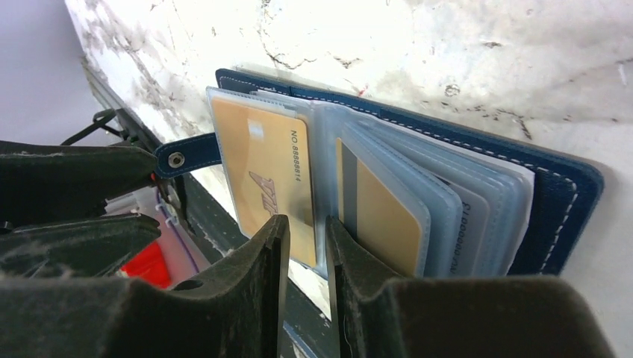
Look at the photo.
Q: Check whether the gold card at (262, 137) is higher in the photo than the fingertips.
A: yes
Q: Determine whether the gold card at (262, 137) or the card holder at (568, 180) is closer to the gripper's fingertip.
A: gold card
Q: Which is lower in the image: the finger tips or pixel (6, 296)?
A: pixel (6, 296)
